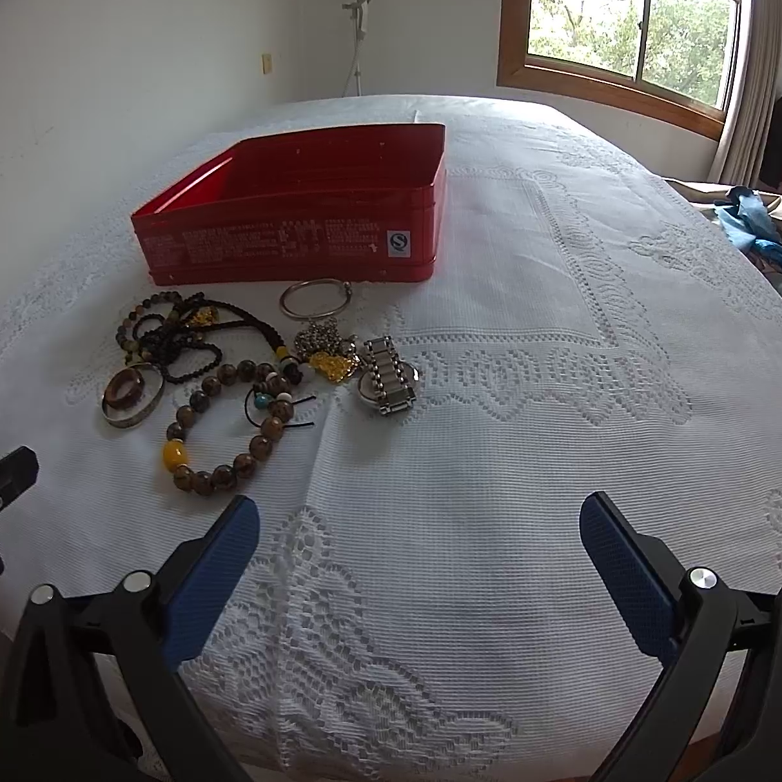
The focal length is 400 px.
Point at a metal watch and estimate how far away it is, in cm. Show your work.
Location: (388, 374)
Opposite edges: (360, 375), (418, 375)
Apparent size = 418 - 360 = 58 px
Real size ≈ 2.9 cm
Depth = focal length * real size / apparent size = 400 * 2.9 / 58 = 20.0 cm
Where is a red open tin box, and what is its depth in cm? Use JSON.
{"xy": [297, 236], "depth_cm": 24.6}
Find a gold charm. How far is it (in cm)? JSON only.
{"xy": [332, 365], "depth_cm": 20.8}
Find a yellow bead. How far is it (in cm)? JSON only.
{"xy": [175, 456], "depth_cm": 16.1}
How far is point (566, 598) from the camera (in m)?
0.129
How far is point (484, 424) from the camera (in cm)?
18.5
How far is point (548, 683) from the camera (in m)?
0.106
